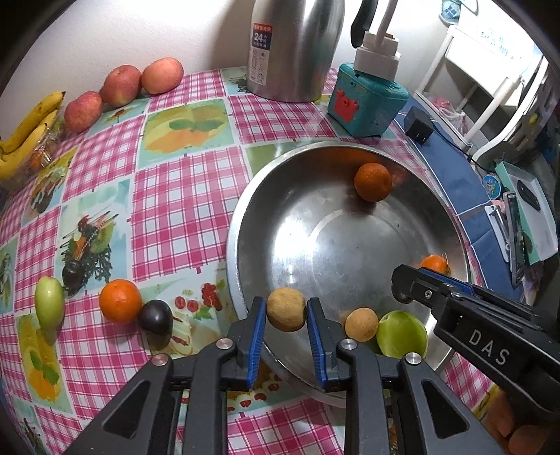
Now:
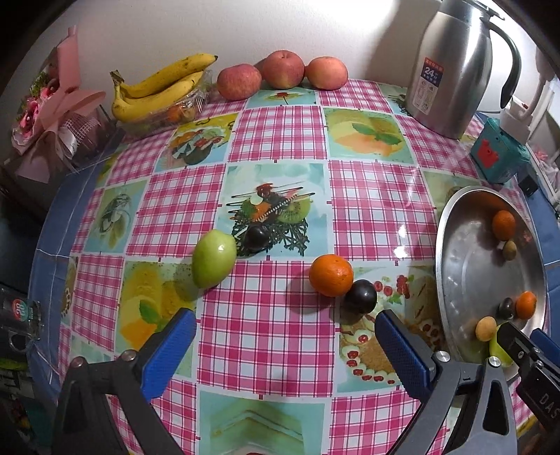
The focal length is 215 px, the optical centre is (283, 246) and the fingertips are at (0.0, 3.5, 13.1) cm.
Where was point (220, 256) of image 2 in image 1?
[47, 301]
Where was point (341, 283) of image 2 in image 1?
[118, 310]
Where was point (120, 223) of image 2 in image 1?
[8, 282]
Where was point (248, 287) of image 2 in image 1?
[79, 324]
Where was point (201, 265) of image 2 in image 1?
[38, 312]
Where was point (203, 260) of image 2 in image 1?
[38, 307]
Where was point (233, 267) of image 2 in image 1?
[65, 307]
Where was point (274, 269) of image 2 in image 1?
[91, 302]
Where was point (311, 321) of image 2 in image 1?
[125, 350]
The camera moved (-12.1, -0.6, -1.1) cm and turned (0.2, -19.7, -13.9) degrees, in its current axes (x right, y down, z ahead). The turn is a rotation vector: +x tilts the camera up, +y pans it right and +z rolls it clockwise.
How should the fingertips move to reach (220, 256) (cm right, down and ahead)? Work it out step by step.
Match in image 1: (47, 301)
Lens distortion: too large to triangulate
Depth by eye ~ 17.4 cm
Right of the camera ~ -5.3 cm
Down from the camera ~ 0.8 cm
From the fingertips = (right, down, depth) - fingertips = (-5.3, 0.8, 17.4) - (0.0, 3.5, 13.1) = (-5.3, -2.7, 4.3) cm
Between the fingers? no
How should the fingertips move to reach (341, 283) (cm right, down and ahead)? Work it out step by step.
Match in image 1: (118, 310)
Lens distortion: too large to triangulate
Depth by eye ~ 15.8 cm
Right of the camera ~ 4.4 cm
Down from the camera ~ 2.8 cm
From the fingertips = (right, down, depth) - fingertips = (4.4, 2.8, 15.8) - (0.0, 3.5, 13.1) = (4.4, -0.7, 2.7) cm
Between the fingers? no
